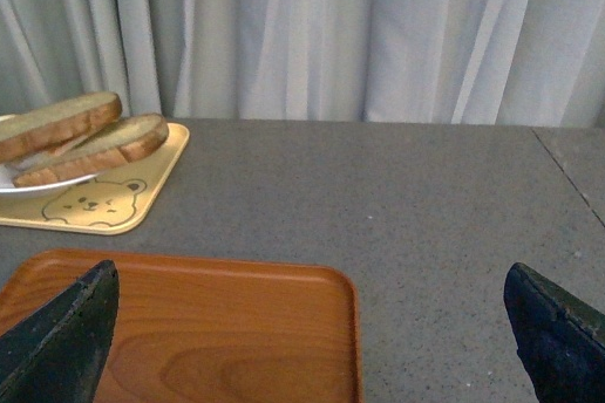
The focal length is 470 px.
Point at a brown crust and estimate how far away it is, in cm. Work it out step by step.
Pixel: (123, 154)
Edge pixels: (31, 186), (168, 131)
Size in pixels = sqrt((168 - 31)^2 + (186 - 131)^2) = 148 px
True size: about 14.4 cm
Depth = focal length * true size / size in pixels = 470 * 14.4 / 148 = 45.7 cm
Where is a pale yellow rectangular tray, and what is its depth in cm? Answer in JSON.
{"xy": [107, 205], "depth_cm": 51.5}
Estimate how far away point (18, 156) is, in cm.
46.7
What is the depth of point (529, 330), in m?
0.09
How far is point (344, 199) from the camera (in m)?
0.52
